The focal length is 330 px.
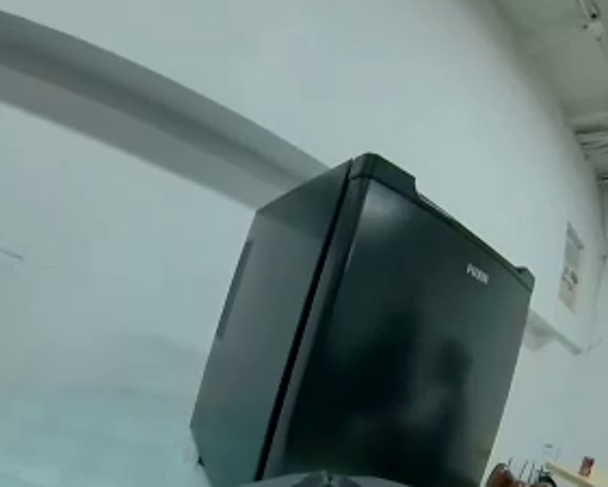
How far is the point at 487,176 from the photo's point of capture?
4.366 feet

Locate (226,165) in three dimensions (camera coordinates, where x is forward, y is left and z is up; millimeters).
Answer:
(929, 219, 222)

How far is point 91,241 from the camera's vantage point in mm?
748

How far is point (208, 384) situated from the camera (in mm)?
538

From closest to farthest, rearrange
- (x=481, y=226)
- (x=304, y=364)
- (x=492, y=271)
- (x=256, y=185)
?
1. (x=304, y=364)
2. (x=492, y=271)
3. (x=256, y=185)
4. (x=481, y=226)

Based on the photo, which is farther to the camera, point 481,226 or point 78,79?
point 481,226

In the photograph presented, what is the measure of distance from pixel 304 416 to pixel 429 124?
1165mm

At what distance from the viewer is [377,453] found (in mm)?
312

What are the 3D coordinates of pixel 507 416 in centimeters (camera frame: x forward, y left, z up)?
(156.5, -123.3, -101.5)

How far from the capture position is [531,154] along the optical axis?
158.7 centimetres

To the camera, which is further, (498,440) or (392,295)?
(498,440)

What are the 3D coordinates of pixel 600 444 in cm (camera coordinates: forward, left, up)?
(157.3, -223.8, -142.6)

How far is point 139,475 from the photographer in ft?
1.251

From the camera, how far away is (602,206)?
2317mm

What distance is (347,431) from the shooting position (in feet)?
0.983

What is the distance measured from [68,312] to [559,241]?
2.410 meters

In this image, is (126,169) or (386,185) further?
(126,169)

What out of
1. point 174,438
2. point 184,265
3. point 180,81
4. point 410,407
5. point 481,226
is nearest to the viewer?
point 410,407

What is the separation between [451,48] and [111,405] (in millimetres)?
1728

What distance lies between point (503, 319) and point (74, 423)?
2.433ft

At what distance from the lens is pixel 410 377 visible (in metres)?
0.341

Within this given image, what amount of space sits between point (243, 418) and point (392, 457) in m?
0.188

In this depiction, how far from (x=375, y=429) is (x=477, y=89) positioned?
1562 mm
